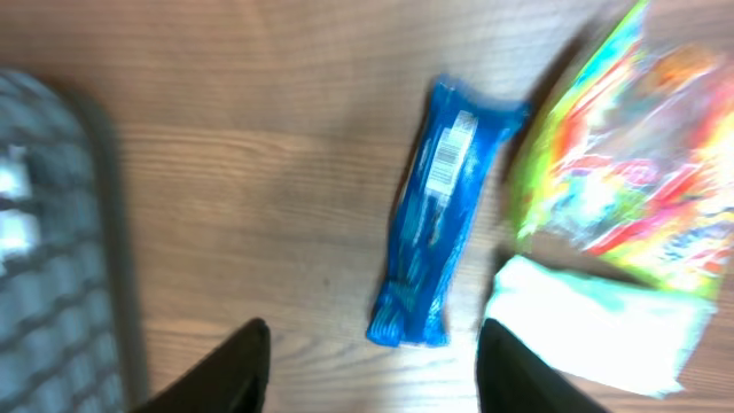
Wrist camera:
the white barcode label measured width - 1.6 cm
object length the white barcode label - 5.0 cm
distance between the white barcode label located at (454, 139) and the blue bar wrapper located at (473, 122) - 1.4 cm
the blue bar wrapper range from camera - 21.1 cm
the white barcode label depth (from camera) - 21.4 cm
